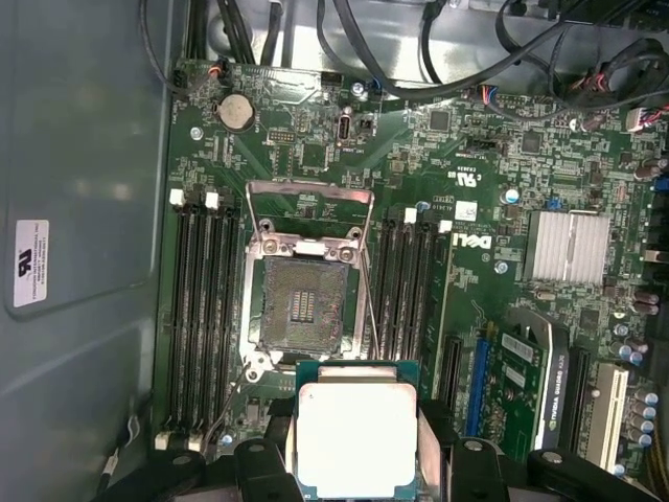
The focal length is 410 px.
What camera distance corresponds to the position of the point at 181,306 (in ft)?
0.848

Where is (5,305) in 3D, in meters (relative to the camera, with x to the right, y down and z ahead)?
(-0.110, 0.017, 0.137)

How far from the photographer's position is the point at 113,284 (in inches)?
8.18

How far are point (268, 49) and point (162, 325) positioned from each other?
0.188 meters

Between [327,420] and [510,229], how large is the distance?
0.177 m

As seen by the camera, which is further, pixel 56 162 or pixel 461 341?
pixel 461 341

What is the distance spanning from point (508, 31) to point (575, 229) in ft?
0.439

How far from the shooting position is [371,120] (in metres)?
0.252

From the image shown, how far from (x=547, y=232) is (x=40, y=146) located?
0.255 meters

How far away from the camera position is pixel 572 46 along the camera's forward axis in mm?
261

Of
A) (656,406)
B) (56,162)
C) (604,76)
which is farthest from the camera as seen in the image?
(656,406)

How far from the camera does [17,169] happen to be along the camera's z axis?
0.133m

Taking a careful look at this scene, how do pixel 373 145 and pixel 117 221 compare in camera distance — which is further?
pixel 373 145

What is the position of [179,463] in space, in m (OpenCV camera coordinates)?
(-0.038, 0.051, 0.100)

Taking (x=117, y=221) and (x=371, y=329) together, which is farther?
(x=371, y=329)

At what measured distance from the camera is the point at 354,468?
14.5 cm

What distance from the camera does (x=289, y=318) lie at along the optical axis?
25.8 cm

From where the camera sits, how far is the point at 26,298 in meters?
0.147

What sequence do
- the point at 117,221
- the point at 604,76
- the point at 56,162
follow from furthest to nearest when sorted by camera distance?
the point at 604,76
the point at 117,221
the point at 56,162

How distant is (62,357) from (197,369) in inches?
3.93

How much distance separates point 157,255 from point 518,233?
0.742 ft

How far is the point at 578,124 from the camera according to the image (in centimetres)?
25.4

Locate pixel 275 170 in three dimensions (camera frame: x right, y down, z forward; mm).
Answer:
(-36, -52, 255)
